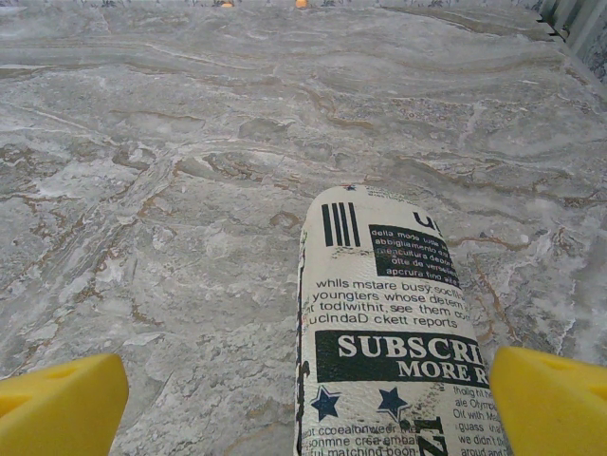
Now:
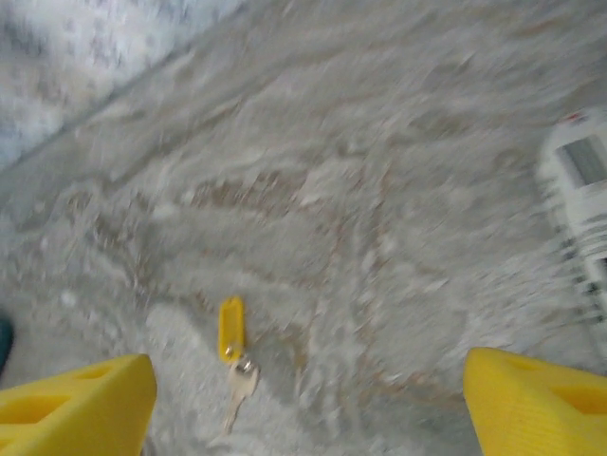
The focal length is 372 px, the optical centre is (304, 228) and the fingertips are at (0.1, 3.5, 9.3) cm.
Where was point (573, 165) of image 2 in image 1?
[326, 224]
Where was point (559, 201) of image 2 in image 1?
[303, 262]
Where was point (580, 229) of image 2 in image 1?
[309, 293]
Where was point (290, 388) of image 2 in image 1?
out of view
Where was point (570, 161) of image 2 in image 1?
[325, 220]
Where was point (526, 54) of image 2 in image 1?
[335, 139]
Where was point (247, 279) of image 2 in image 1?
out of view
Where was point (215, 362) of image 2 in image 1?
out of view
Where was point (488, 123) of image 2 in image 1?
[279, 183]
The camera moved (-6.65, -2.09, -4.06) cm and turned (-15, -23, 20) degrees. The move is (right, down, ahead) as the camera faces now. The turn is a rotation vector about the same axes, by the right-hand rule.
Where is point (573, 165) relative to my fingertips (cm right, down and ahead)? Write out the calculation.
In image 1: (326, 224)
Lens distortion: small
With the camera's turn undone = (326, 224) rotated by (15, 23, -20) degrees = (468, 81)
Parallax in x = 468 − 573 = -105 px
Pixels from centre = 468 − 304 = 164 px
Depth = (focal length × move right − pixels from centre × move ahead) / parallax = (372 × (-6.65) − 164 × (-4.06)) / (-105) = (-2473.8 − (-665.84)) / (-105) = -1807.96 / (-105) = 17.2 cm
Right of the camera = (x − centre x) × depth / focal length = (573 − 304) × 17.2 / 372 = 12.4 cm
Down from the camera = (y − centre y) × depth / focal length = (165 − 228) × 17.2 / 372 = -2.9 cm
Offset = (right, down, depth) − fingertips = (12.4, -2.9, 17.2) − (0.1, 3.5, 9.3) = (12.3, -6.4, 7.9) cm
Between the fingers? no
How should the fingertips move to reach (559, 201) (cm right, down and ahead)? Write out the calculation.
In image 1: (303, 262)
Lens distortion: small
With the camera's turn undone = (303, 262) rotated by (15, 23, -20) degrees = (454, 133)
Parallax in x = 454 − 559 = -105 px
Pixels from centre = 454 − 304 = 150 px
Depth = (focal length × move right − pixels from centre × move ahead) / parallax = (372 × (-6.65) − 150 × (-4.06)) / (-105) = (-2473.8 − (-609)) / (-105) = -1864.8 / (-105) = 17.8 cm
Right of the camera ≈ 12.4 cm
Down from the camera ≈ -1.3 cm
Offset = (right, down, depth) − fingertips = (12.4, -1.3, 17.8) − (0.1, 3.5, 9.3) = (12.3, -4.8, 8.5) cm
Between the fingers? no
